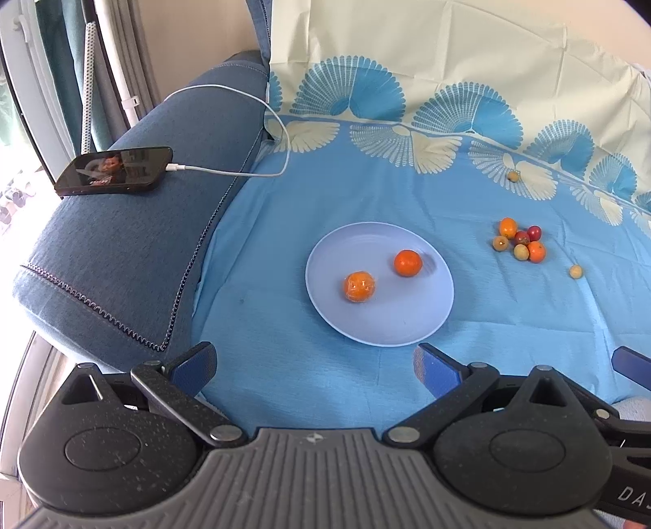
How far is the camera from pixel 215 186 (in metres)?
0.41

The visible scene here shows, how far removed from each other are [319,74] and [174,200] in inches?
17.89

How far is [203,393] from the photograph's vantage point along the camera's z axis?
30.8cm

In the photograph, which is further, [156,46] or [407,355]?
[156,46]

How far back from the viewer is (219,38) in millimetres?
661

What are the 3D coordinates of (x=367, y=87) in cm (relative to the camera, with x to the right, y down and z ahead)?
(11.1, -40.9, 57.5)

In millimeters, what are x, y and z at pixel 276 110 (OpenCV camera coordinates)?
(-90, -359, 597)

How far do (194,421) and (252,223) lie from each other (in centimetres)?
42.1

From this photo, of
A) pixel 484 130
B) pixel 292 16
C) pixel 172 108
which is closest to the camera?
pixel 172 108

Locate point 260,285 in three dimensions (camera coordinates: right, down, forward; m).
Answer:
(-0.075, 0.016, 0.391)

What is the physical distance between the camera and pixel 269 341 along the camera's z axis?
1.131 feet

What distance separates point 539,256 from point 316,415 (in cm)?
42.9

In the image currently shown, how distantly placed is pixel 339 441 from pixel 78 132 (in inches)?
39.62

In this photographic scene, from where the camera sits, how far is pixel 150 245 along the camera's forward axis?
28.5cm

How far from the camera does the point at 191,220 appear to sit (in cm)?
35.9

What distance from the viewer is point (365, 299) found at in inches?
14.48

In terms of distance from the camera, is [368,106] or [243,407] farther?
[368,106]

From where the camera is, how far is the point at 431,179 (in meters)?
0.54

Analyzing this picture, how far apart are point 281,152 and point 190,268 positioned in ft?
1.11

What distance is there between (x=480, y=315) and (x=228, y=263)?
0.36m

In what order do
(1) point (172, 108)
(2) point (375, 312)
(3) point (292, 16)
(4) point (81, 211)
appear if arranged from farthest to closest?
(3) point (292, 16)
(1) point (172, 108)
(2) point (375, 312)
(4) point (81, 211)

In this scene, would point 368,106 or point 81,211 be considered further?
point 368,106

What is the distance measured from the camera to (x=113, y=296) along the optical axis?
0.24 meters
